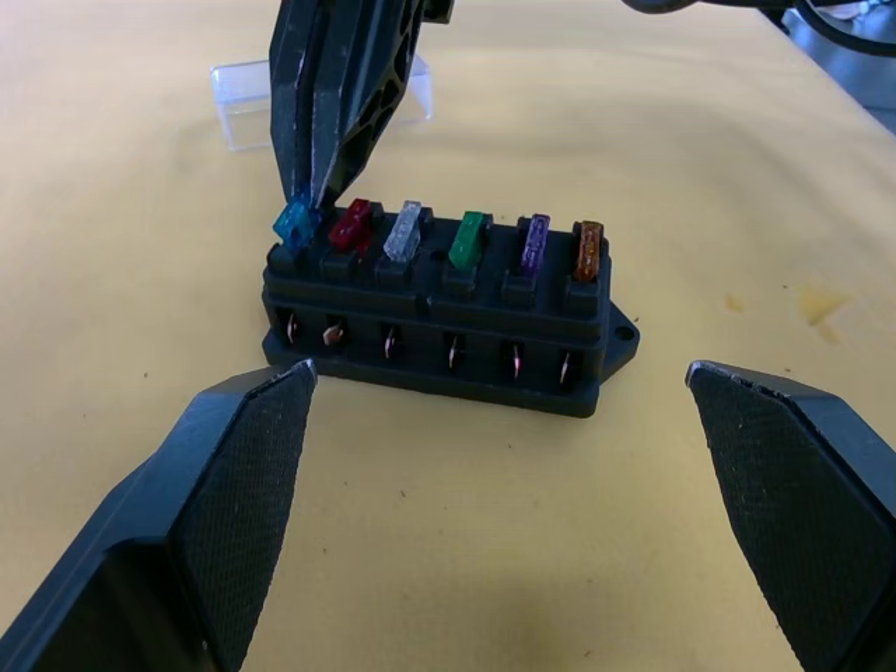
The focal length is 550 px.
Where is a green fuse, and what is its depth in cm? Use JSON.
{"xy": [465, 252], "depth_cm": 14.3}
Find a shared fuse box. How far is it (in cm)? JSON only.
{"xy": [412, 300], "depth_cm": 14.2}
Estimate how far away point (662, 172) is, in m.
0.23
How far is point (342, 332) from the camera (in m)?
0.15
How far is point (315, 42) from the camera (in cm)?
14.1
